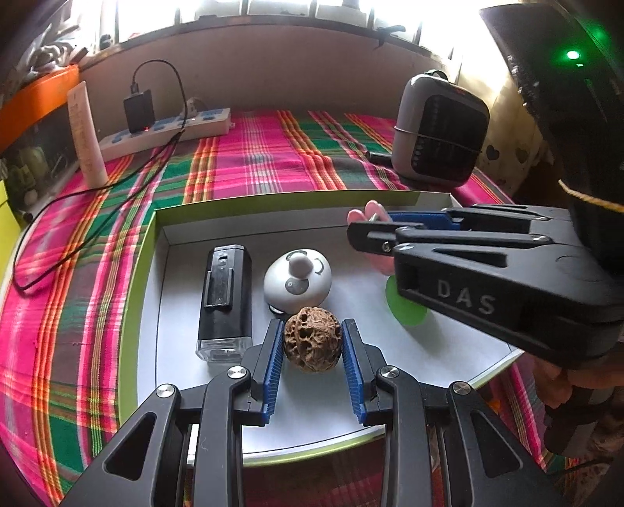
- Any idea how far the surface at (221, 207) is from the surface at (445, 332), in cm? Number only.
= 17.0
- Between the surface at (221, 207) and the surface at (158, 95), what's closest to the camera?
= surface at (221, 207)
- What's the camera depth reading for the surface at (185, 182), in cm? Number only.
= 21.3
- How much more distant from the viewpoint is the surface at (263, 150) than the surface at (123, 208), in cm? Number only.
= 8.7
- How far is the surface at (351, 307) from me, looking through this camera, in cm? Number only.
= 14.4
